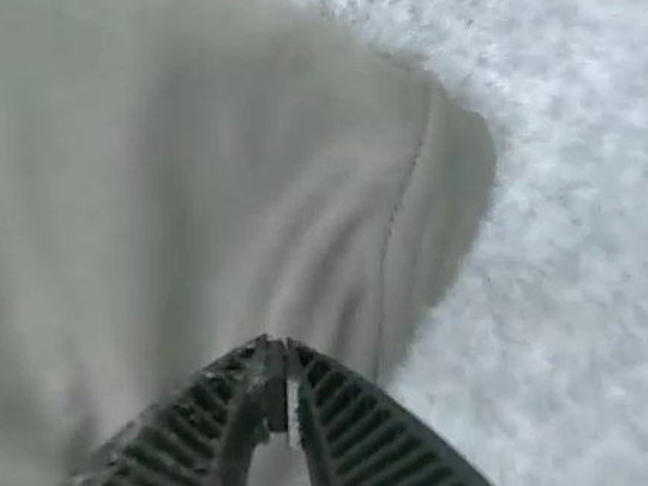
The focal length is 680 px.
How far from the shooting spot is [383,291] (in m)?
0.17

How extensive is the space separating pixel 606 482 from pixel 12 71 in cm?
18.2

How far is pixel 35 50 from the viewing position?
0.484 feet

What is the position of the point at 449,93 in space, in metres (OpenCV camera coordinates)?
(0.029, -0.035, 0.160)

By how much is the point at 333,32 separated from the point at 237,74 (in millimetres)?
23

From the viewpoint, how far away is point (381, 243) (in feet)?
0.54

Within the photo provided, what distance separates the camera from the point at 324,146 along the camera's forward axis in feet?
0.52

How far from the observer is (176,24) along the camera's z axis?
5.91 inches

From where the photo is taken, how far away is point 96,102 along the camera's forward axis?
152 millimetres

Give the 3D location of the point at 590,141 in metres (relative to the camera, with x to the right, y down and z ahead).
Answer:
(0.064, -0.024, 0.164)

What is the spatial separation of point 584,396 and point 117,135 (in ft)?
0.45

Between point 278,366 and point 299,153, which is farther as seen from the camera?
point 299,153

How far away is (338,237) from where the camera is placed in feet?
0.53

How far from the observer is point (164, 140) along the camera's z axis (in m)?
0.15

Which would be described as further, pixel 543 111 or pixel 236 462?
pixel 543 111

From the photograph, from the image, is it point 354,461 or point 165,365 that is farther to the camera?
point 165,365

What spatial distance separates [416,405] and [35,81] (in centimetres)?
11.8

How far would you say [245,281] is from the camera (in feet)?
0.53

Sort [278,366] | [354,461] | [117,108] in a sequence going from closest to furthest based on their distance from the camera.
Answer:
1. [354,461]
2. [278,366]
3. [117,108]

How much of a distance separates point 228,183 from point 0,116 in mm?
50

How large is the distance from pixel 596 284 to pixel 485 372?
0.119 ft

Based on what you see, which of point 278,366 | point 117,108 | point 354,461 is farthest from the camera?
point 117,108

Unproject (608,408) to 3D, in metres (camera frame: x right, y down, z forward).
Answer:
(0.077, 0.045, 0.183)
